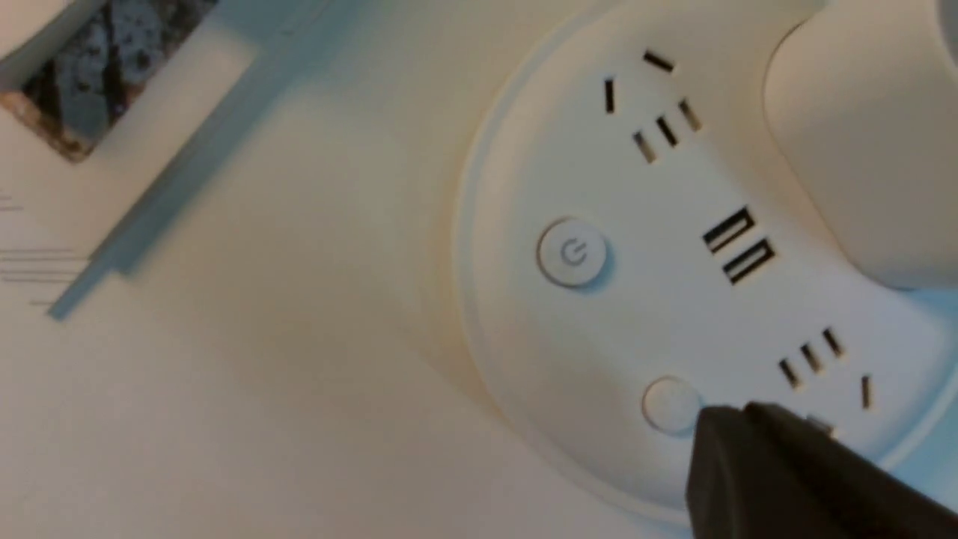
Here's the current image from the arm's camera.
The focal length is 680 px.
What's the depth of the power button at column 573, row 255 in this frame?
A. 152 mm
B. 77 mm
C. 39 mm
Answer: A
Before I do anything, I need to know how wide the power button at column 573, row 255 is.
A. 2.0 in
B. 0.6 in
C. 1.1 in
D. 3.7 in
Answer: B
